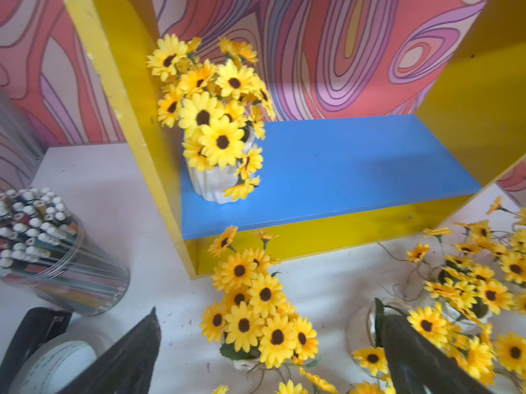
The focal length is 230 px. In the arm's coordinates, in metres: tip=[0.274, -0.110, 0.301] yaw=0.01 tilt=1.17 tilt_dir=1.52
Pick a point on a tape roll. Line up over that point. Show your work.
Tape roll: at (55, 365)
Going straight down, the gripper lands at: (241, 379)
Offset right in the image ≈ -0.244 m
Offset up in the image ≈ 0.011 m
Image right, in the arm's axes = (cos(yaw), sin(yaw)) = (cos(0.01), sin(0.01)) = (1.000, 0.010)
Image up, in the arm's axes = (-sin(yaw), cos(yaw)) = (-0.010, 1.000)
Move = offset right × image right + offset up × image up = -0.244 × (1.000, 0.010) + 0.011 × (-0.010, 1.000) = (-0.244, 0.009) m
Target = tip + move = (0.274, -0.110) + (-0.244, 0.009) = (0.030, -0.101) m
Distance to move = √((-0.244)² + 0.009²) = 0.244 m
Lined up before the move (within 0.02 m)? 0.244 ≥ 0.02, so no
